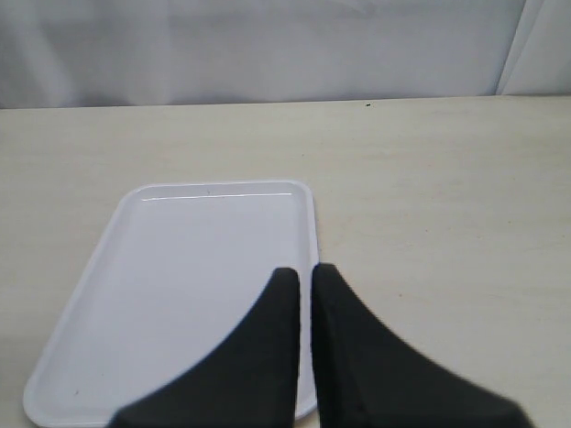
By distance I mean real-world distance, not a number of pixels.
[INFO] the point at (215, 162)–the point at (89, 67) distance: 27.8 cm.
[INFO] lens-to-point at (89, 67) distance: 63.9 cm.
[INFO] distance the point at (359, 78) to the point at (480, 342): 41.8 cm.
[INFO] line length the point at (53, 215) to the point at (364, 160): 32.7 cm.
